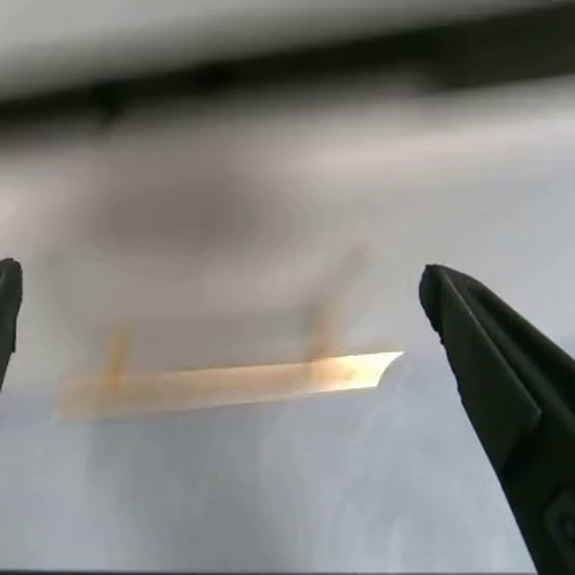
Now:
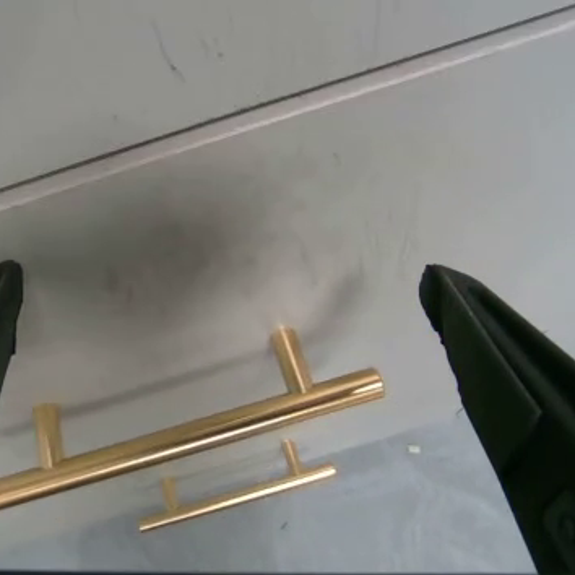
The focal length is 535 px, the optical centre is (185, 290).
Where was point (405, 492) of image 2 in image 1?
[393, 393]
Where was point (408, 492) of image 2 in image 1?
[396, 394]
